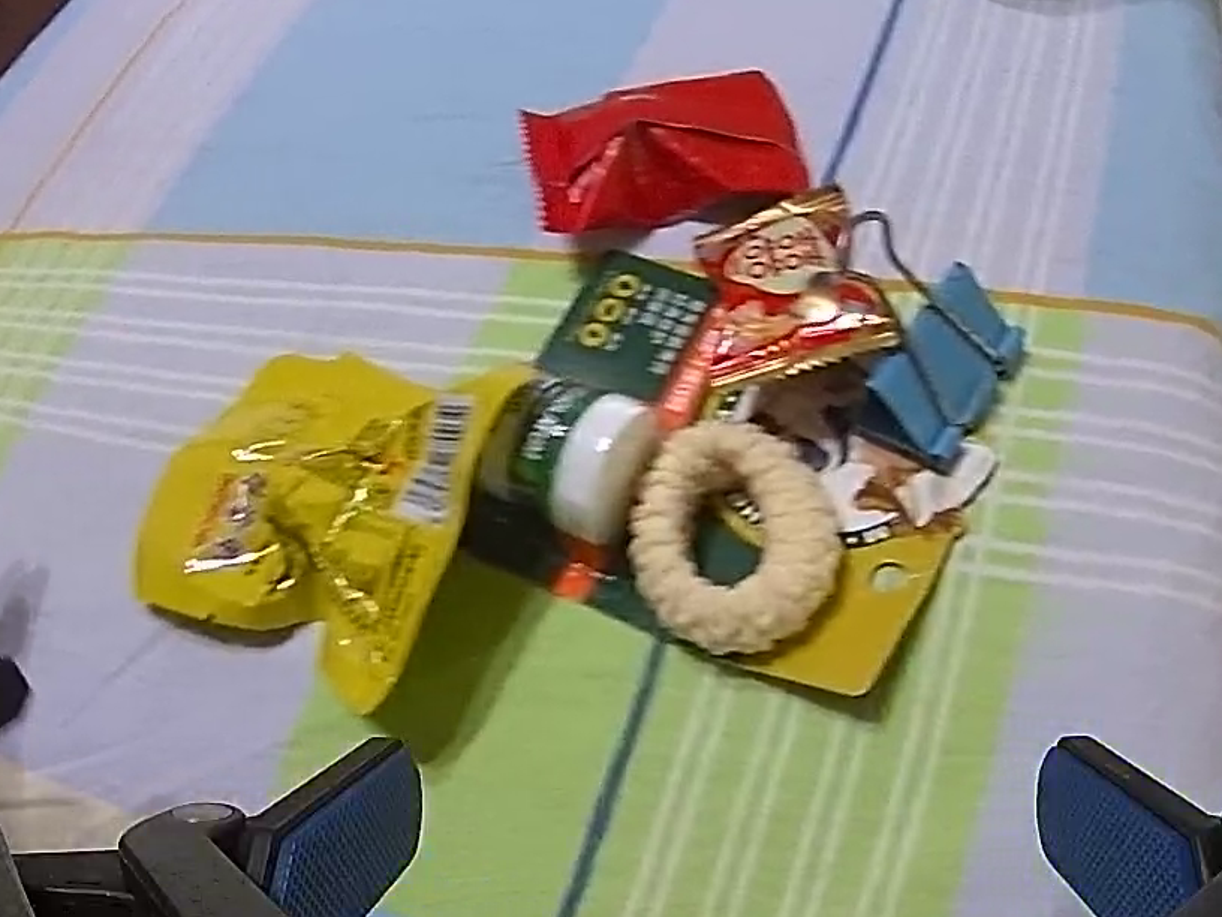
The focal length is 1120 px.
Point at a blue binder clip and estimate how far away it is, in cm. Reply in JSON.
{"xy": [939, 360], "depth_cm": 24.7}
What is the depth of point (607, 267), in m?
0.293
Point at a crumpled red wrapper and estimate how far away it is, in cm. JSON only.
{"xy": [662, 150], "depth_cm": 28.6}
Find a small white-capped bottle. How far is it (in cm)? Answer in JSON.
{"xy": [574, 463], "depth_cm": 23.3}
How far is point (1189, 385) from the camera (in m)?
0.253
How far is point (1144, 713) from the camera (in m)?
0.218
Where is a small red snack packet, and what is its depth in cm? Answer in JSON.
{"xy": [789, 291], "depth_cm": 25.3}
